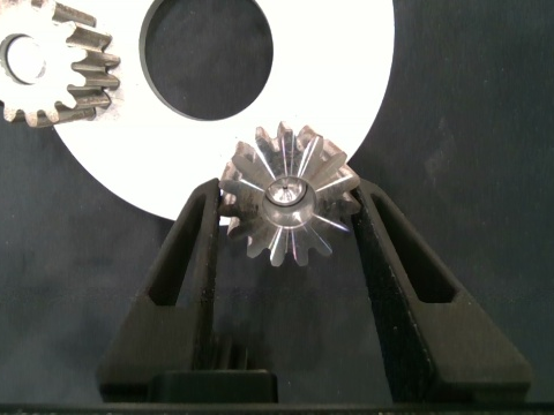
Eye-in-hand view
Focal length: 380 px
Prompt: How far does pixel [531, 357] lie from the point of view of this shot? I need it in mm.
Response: 188 mm

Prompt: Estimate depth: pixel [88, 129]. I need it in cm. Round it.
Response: 15 cm

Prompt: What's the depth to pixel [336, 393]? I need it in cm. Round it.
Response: 19 cm

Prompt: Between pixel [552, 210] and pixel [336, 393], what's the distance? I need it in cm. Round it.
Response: 13 cm

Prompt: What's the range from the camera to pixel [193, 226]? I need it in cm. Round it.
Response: 10 cm

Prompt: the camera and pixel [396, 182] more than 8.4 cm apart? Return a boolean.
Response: true

